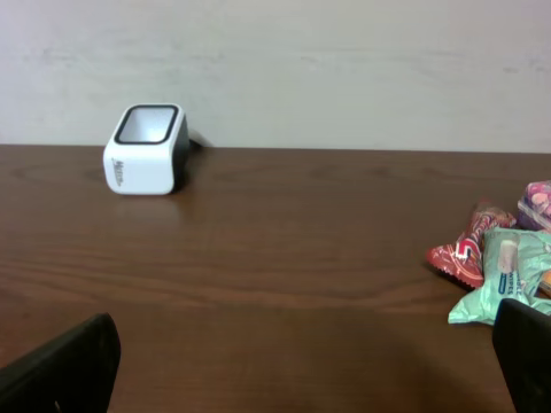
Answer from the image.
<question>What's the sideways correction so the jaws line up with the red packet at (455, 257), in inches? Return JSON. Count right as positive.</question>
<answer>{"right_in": 5.3}</answer>
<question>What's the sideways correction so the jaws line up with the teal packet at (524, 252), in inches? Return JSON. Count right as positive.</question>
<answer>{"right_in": 7.7}</answer>
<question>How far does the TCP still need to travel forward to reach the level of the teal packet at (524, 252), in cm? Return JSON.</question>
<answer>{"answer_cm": 20.4}</answer>
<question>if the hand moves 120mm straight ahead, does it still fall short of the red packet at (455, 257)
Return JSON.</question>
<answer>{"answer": true}</answer>
